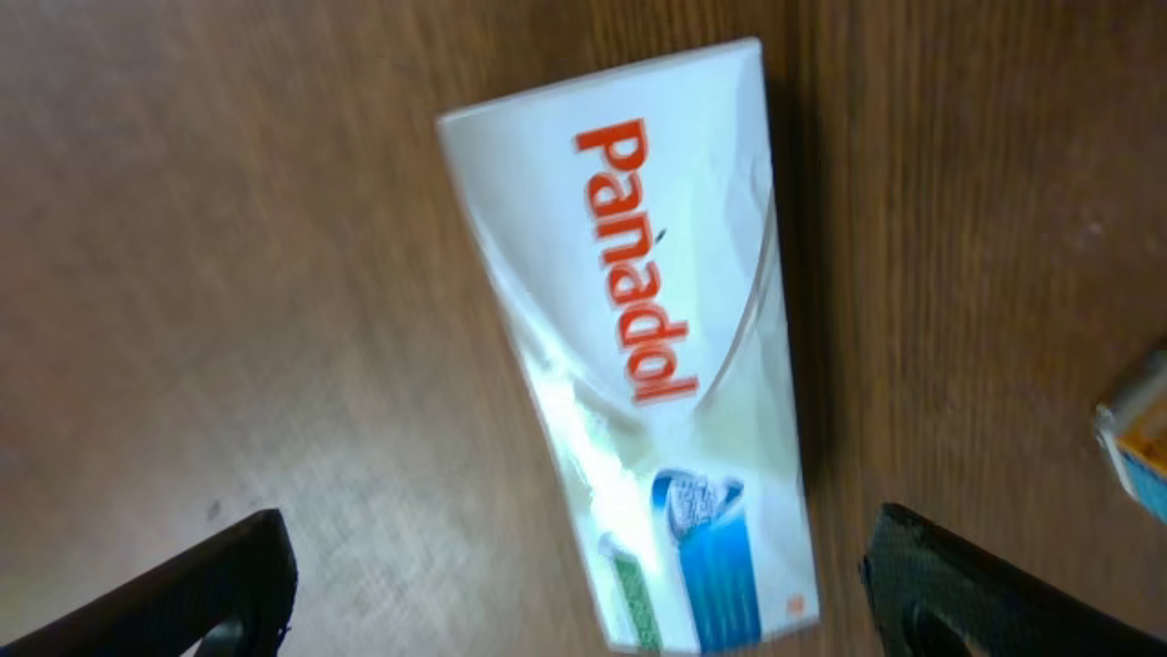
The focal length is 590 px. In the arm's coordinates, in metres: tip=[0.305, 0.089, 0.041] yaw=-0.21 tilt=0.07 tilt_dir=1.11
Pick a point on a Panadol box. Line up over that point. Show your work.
Panadol box: pixel (637, 329)
Going straight down, the gripper lands at: (579, 434)
Gap right in the picture ≈ 0.010 m
Gap up in the picture ≈ 0.024 m
Picture right, in the arm's axes = (cos(yaw), sin(yaw)) = (cos(-0.21), sin(-0.21)) = (0.978, -0.208)
Picture up, in the arm's axes = (-sin(yaw), cos(yaw)) = (0.208, 0.978)
Move = gap right × picture right + gap up × picture up = 0.010 × (0.978, -0.208) + 0.024 × (0.208, 0.978) = (0.015, 0.021) m
Goal = tip + move = (0.305, 0.089) + (0.015, 0.021) = (0.320, 0.110) m
Distance to move = √(0.015² + 0.021²) = 0.026 m
Lined up already (within 0.02 m)? 0.026 ≥ 0.02, so no
